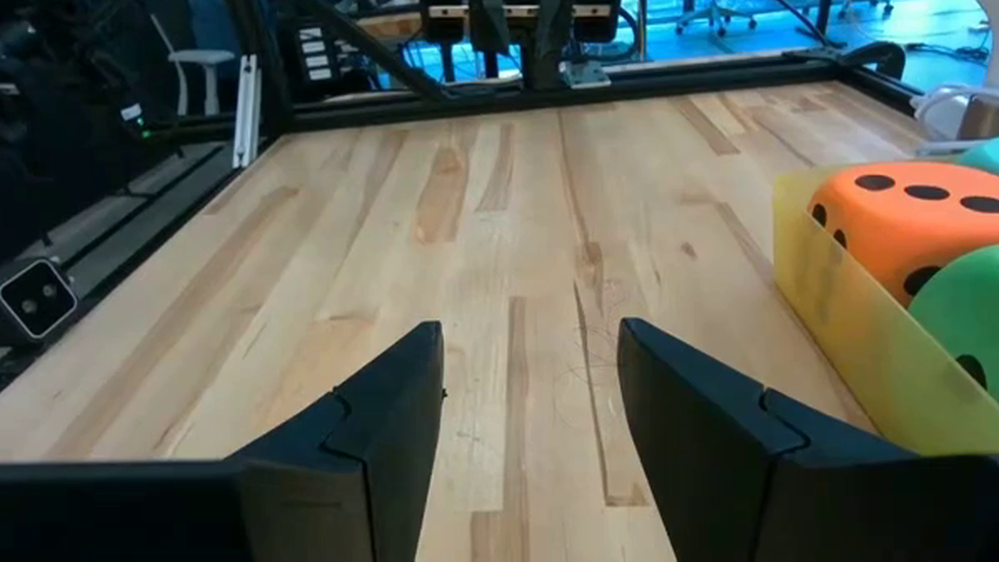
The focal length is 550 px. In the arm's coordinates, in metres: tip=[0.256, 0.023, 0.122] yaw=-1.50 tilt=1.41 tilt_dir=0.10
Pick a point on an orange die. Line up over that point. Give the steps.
Orange die: pixel (911, 212)
Going straight down, the gripper lands: below the picture
Offset right in the picture ~ 0.167 m
Offset up in the picture ~ 0.131 m
Picture right, in the arm's axes = (cos(yaw), sin(yaw)) = (cos(-1.50), sin(-1.50)) = (0.071, -0.997)
Picture up, in the arm's axes = (-sin(yaw), cos(yaw)) = (0.997, 0.071)
Move = offset right * picture right + offset up * picture up = 0.167 * (0.071, -0.997) + 0.131 * (0.997, 0.071) = (0.142, -0.157) m
New position = tip + move = (0.256, 0.023) + (0.142, -0.157) = (0.398, -0.134) m
Length of the move = sqrt(0.142**2 + (-0.157)**2) = 0.212 m
Already lined up (within 0.02 m)? 0.212 >= 0.02, so no
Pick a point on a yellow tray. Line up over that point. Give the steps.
Yellow tray: pixel (936, 414)
Going straight down, the gripper lands: below the picture
Offset right in the picture ~ 0.141 m
Offset up in the picture ~ 0.060 m
Picture right, in the arm's axes = (cos(yaw), sin(yaw)) = (cos(-1.50), sin(-1.50)) = (0.071, -0.997)
Picture up, in the arm's axes = (-sin(yaw), cos(yaw)) = (0.997, 0.071)
Move = offset right * picture right + offset up * picture up = 0.141 * (0.071, -0.997) + 0.060 * (0.997, 0.071) = (0.070, -0.136) m
New position = tip + move = (0.256, 0.023) + (0.070, -0.136) = (0.326, -0.113) m
Length of the move = sqrt(0.070**2 + (-0.136)**2) = 0.153 m
Already lined up (within 0.02 m)? 0.153 >= 0.02, so no
